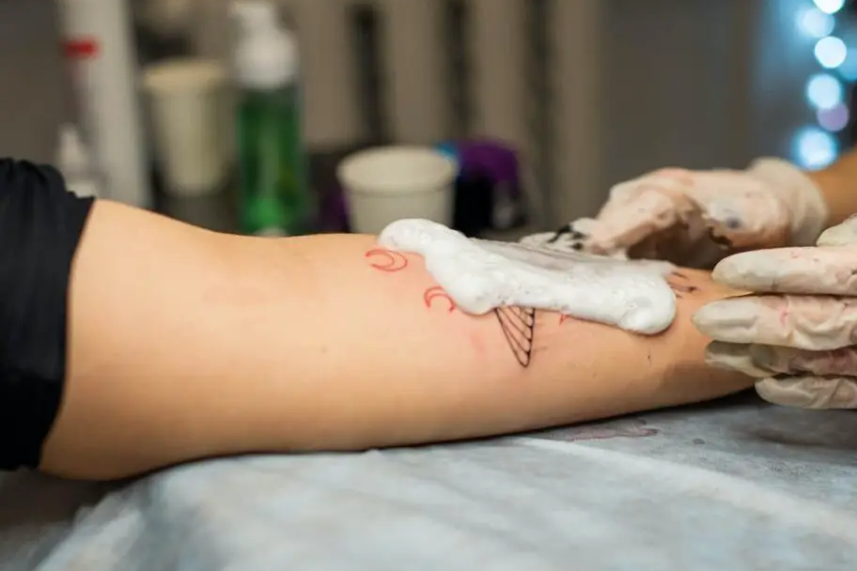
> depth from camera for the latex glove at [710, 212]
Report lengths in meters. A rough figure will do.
0.82
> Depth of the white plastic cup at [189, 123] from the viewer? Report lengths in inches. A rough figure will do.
41
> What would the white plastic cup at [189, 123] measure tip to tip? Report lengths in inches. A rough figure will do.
4
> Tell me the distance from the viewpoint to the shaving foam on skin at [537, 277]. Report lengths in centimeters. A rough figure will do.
71
